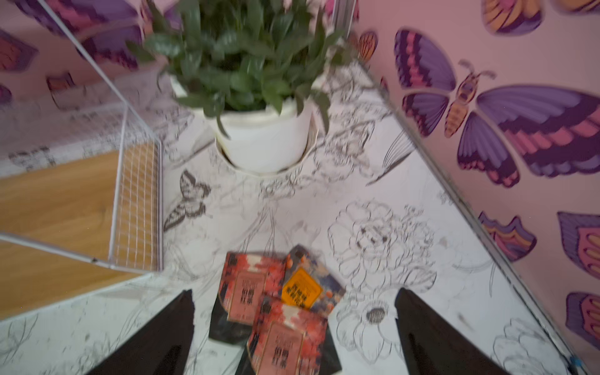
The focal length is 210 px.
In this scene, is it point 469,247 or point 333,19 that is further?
point 333,19

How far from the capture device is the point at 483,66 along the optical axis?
26.3 cm

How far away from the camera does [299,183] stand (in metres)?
0.32

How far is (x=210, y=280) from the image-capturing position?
0.865ft

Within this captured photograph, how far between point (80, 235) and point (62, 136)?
199 millimetres

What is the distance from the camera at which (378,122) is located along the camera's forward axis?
360 mm

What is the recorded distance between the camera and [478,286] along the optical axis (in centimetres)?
25.5

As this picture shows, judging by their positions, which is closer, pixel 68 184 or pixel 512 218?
pixel 512 218

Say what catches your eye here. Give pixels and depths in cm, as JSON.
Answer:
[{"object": "plant", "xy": [262, 139], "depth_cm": 23.3}]

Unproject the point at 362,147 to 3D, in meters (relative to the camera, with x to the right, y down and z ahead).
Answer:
(0.110, -0.055, 0.340)

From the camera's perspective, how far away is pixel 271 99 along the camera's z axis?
0.507 ft

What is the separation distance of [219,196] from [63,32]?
39.3 cm

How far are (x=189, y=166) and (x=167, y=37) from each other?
0.697 feet

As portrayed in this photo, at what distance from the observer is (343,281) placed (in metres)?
0.26

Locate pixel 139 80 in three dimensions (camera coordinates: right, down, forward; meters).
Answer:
(-0.305, -0.188, 0.413)

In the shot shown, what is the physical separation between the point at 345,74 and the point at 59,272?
0.51 m

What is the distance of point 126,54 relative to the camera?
1.366 ft
